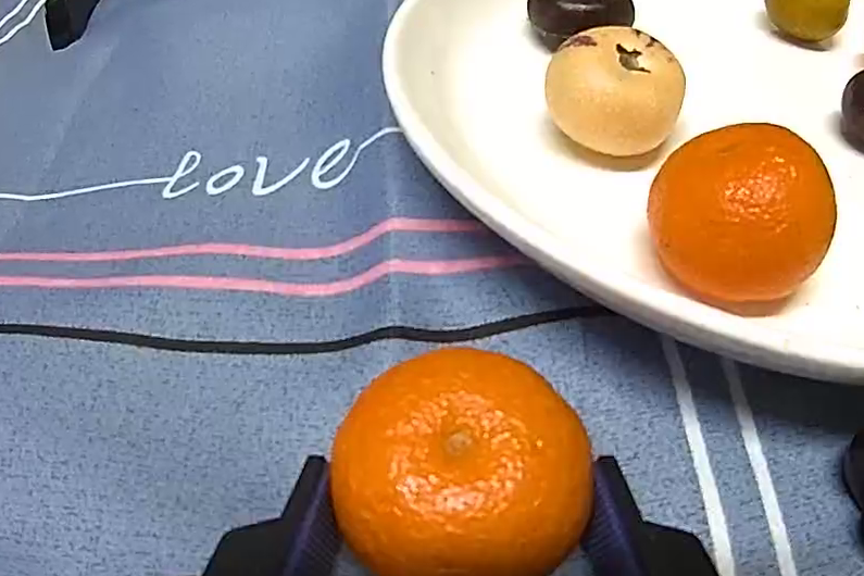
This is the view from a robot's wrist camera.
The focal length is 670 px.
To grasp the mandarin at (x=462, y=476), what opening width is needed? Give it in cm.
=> 4.2 centimetres.
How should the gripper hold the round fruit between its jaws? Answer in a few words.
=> Gently, without squeezing hard.
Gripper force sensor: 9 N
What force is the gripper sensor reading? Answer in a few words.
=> 9 N
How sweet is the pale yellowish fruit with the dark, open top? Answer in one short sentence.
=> I can't tell how sweet it is from a photo.
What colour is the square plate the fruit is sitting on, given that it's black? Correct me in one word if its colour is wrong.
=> White
